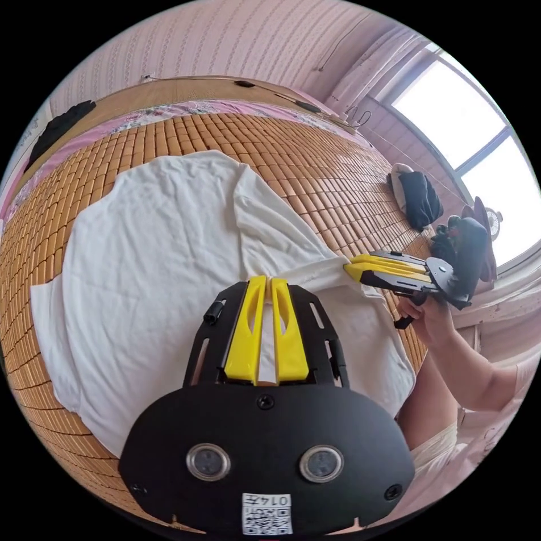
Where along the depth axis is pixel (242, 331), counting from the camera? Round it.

The camera is 8 cm from pixel (242, 331).

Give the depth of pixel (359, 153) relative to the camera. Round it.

I'd say 51 cm.

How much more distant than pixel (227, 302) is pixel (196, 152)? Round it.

About 11 cm.

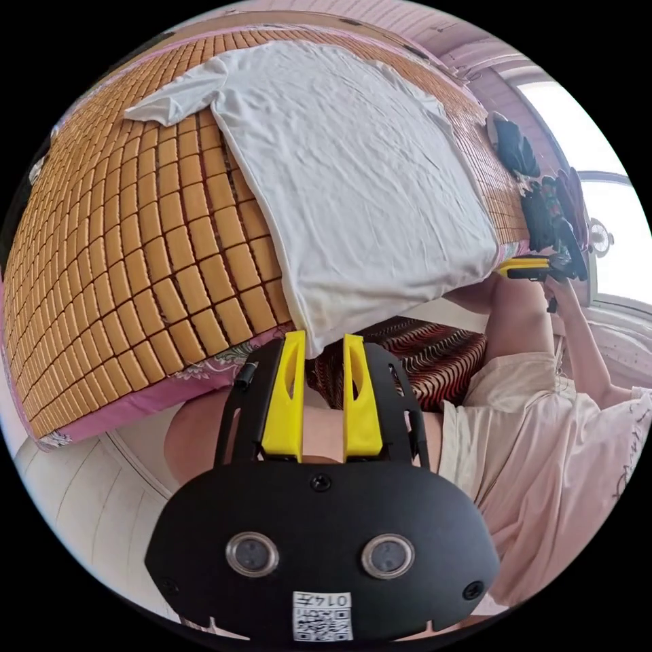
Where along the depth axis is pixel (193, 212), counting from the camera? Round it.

The camera is 12 cm from pixel (193, 212).

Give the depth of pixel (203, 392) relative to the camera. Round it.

I'd say 18 cm.

